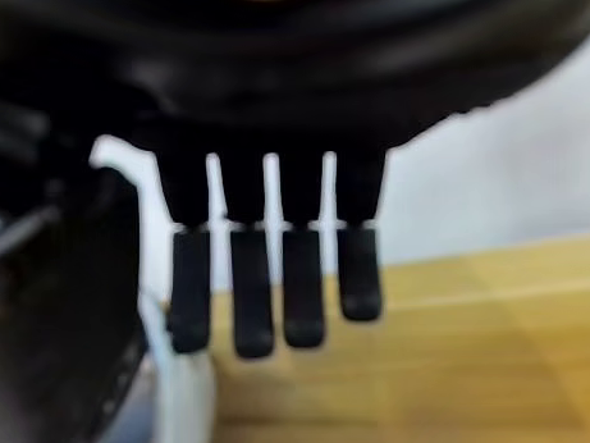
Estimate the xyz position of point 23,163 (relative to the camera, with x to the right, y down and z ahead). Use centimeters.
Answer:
(-4.4, -0.9, 6.1)

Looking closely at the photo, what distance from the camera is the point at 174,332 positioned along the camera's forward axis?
96 mm

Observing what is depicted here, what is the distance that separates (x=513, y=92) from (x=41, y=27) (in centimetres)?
6.4

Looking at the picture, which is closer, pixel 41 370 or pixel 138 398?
pixel 41 370

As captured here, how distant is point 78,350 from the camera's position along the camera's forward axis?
0.07 meters

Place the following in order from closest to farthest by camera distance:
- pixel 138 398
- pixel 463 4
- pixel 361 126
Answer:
pixel 463 4 → pixel 361 126 → pixel 138 398

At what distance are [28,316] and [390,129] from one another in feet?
0.22

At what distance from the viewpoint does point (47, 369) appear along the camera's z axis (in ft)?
0.23

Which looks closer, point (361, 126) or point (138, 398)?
point (361, 126)

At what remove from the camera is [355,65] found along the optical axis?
0.05m

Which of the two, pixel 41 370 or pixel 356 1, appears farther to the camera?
pixel 41 370

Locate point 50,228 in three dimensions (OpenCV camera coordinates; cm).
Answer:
(-4.0, 0.1, 6.2)

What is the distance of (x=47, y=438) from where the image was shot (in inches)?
3.05

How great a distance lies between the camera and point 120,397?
96 millimetres

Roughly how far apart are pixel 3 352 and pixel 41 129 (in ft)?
0.12

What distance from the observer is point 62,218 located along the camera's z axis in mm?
64

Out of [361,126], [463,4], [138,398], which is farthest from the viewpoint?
[138,398]

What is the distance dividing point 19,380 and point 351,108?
0.07 m

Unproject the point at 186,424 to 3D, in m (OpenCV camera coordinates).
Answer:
(-0.040, 0.074, 0.138)

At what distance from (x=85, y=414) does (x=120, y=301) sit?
0.085 ft

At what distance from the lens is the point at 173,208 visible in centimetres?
11.0

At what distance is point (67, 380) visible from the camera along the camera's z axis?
7.5cm
